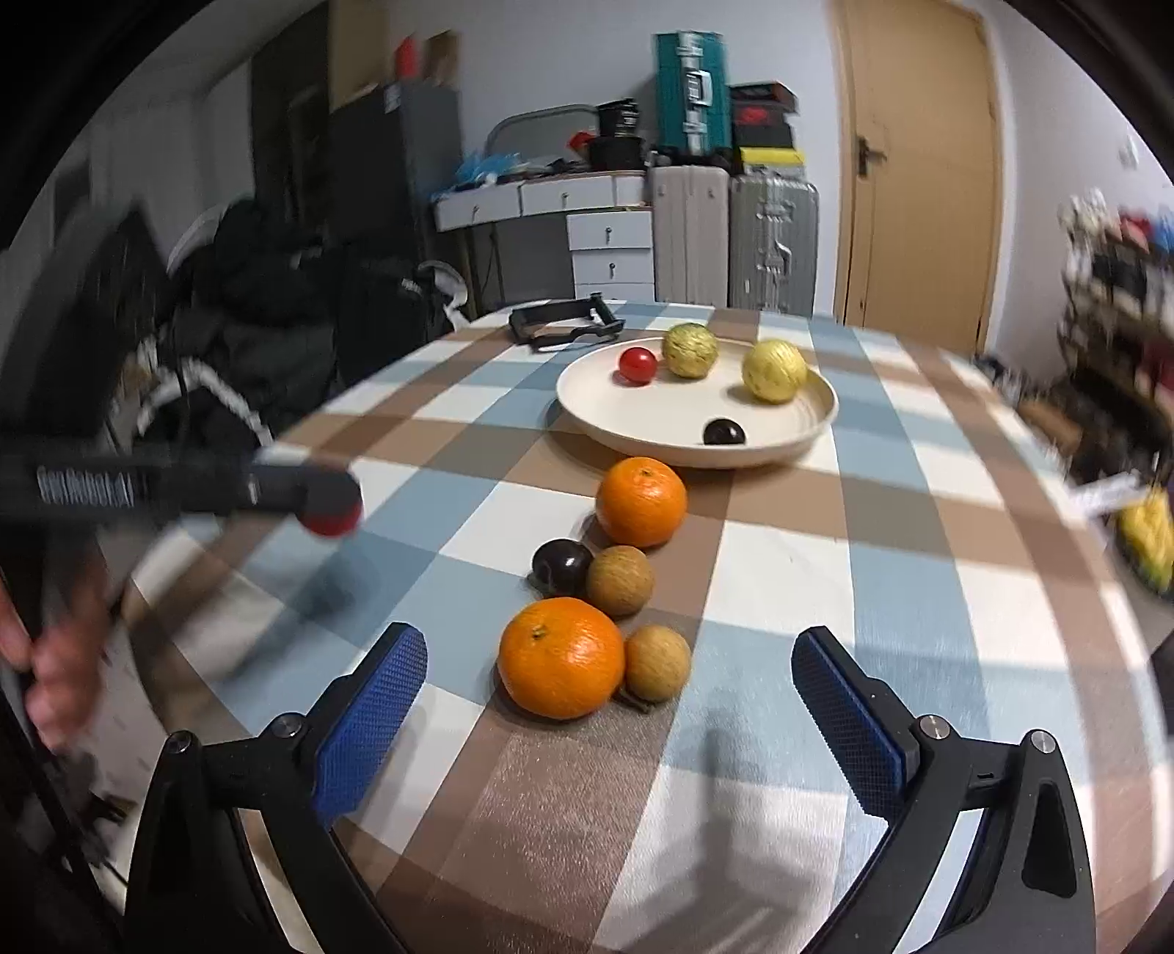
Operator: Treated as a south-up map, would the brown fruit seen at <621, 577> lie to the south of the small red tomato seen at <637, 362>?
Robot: no
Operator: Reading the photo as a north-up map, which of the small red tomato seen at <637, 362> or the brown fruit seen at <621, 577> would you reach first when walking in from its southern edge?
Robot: the brown fruit
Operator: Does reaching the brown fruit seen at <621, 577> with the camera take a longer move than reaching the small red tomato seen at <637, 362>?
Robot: no
